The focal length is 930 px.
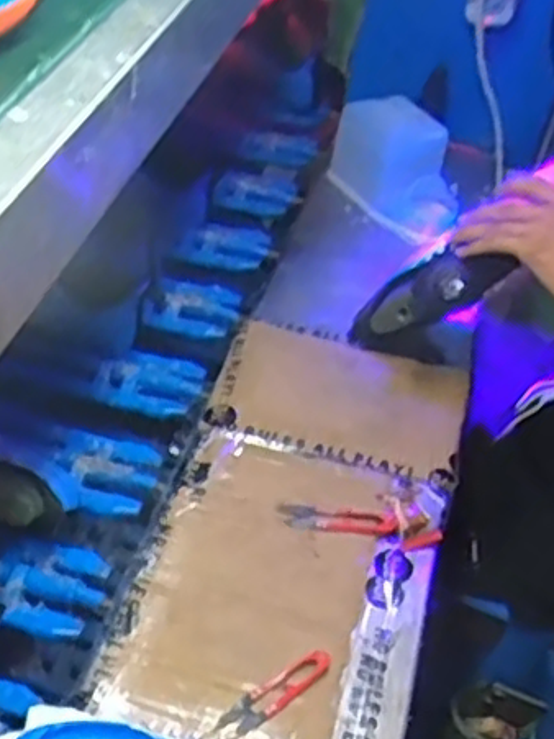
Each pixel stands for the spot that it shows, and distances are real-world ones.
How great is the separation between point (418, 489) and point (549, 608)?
0.268m

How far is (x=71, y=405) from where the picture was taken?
929mm

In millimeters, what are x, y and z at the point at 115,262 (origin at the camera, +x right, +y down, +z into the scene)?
(-170, -110, 982)

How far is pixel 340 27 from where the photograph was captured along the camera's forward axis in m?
1.339

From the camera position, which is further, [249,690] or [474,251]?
[474,251]

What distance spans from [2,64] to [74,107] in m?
0.072

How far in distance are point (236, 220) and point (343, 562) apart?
0.582 metres

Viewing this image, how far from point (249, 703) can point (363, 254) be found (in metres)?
0.637

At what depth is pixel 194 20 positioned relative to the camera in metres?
0.666

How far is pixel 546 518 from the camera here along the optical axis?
3.048 ft

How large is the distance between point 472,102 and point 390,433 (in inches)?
23.14

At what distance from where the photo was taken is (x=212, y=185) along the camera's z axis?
1.232m

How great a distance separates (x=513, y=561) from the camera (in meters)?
0.968

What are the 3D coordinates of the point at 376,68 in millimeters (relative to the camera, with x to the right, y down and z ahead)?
(132, -404, 1323)

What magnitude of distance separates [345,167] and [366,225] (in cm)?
10.0

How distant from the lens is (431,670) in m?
1.061

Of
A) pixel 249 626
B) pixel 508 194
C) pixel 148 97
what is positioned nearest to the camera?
pixel 148 97

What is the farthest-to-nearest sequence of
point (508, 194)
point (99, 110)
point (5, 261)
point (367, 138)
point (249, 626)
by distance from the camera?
point (367, 138), point (508, 194), point (249, 626), point (99, 110), point (5, 261)

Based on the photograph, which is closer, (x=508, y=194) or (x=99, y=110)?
(x=99, y=110)

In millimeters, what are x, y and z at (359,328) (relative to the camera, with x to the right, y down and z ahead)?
(83, -40, 964)

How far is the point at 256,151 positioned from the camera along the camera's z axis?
1.397 metres

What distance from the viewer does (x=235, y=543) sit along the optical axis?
29.80 inches

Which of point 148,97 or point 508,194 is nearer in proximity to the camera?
point 148,97
